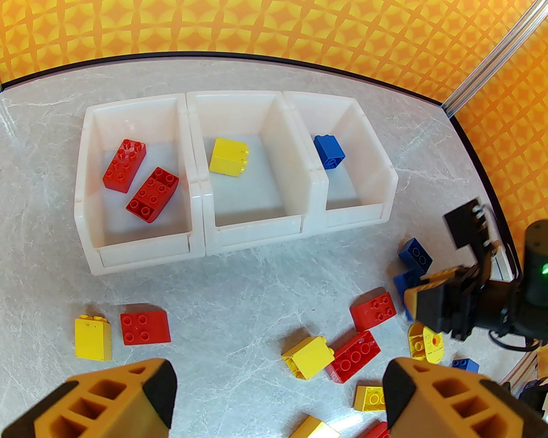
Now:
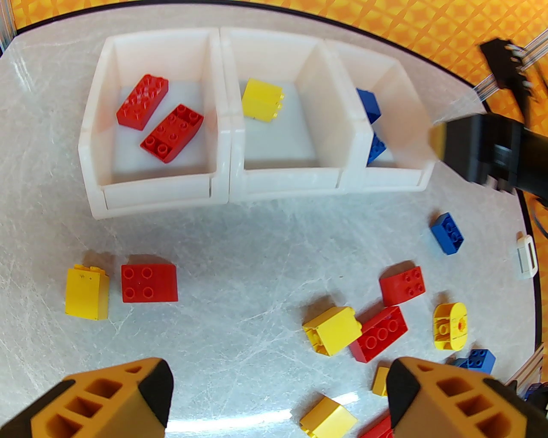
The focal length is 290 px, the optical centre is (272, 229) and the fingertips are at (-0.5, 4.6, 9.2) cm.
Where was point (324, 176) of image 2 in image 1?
[289, 223]
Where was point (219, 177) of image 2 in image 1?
[195, 235]
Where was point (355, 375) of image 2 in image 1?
[336, 395]
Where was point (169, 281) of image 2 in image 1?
[162, 325]
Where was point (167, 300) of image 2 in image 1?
[162, 341]
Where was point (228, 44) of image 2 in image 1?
[194, 110]
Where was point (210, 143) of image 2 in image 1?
[186, 202]
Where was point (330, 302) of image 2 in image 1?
[305, 333]
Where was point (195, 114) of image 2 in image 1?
[171, 176]
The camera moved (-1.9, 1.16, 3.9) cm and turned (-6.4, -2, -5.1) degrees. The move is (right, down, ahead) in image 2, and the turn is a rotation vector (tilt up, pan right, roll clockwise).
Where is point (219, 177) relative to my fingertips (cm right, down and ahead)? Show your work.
Same point in image 1: (195, 235)
Lens distortion: small, but the parallax is too slight for a reliable depth
Depth ≈ 22.6 cm
Right of the camera ≈ -4.3 cm
Down from the camera ≈ -4.2 cm
From the fingertips = (right, down, depth) - fingertips = (-4.3, -4.2, 22.6) - (-0.5, 4.6, 9.2) = (-3.8, -8.8, 13.4) cm
Between the fingers? no
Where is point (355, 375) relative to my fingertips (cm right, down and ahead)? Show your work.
Same point in image 1: (336, 395)
Lens distortion: too large to triangulate
Depth ≈ 26.3 cm
Right of the camera ≈ 8.7 cm
Down from the camera ≈ 15.3 cm
From the fingertips = (right, down, depth) - fingertips = (8.7, 15.3, 26.3) - (-0.5, 4.6, 9.2) = (9.2, 10.7, 17.1) cm
Between the fingers? no
